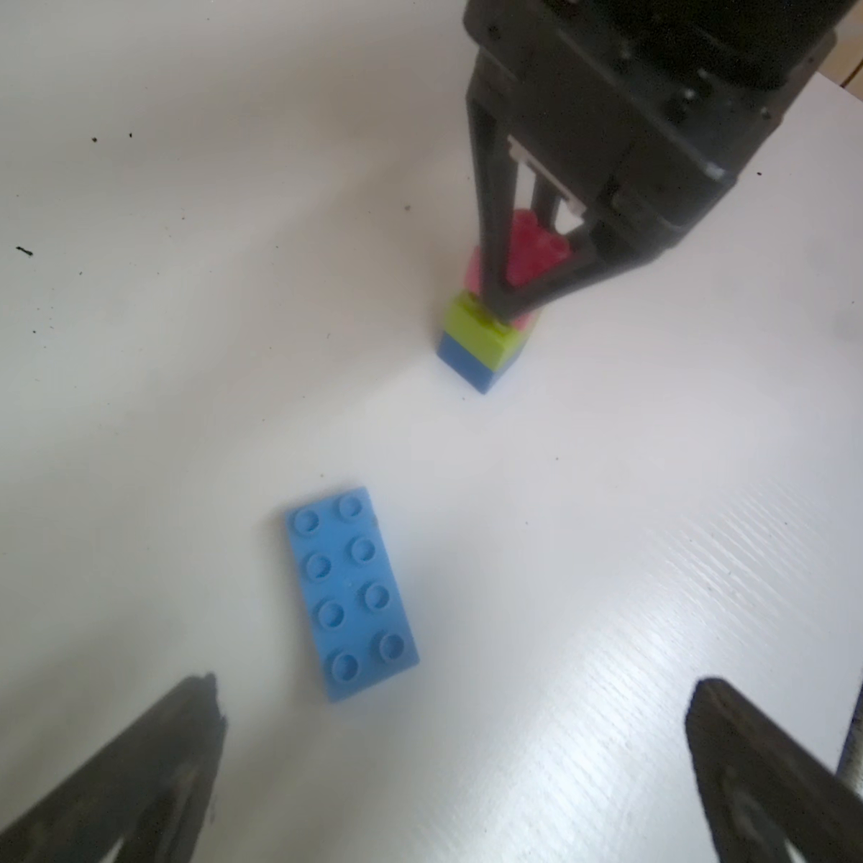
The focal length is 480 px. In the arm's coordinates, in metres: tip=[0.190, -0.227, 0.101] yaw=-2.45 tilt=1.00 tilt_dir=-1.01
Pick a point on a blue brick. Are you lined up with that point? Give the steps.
Blue brick: at (354, 609)
Going straight down, the gripper lands at: (405, 710)
Offset right in the image ~ -0.021 m
Offset up in the image ~ 0.029 m
Image right, in the arm's axes = (cos(yaw), sin(yaw)) = (cos(-2.45), sin(-2.45)) = (-0.770, -0.638)
Image up, in the arm's axes = (-sin(yaw), cos(yaw)) = (0.638, -0.770)
Move = offset right * image right + offset up * image up = -0.021 * (-0.770, -0.638) + 0.029 * (0.638, -0.770) = (0.035, -0.009) m
New position = tip + move = (0.190, -0.227) + (0.035, -0.009) = (0.225, -0.236) m
Length of the move = sqrt(0.035**2 + (-0.009)**2) = 0.036 m
Lined up (within 0.02 m)? 0.036 >= 0.02, so no
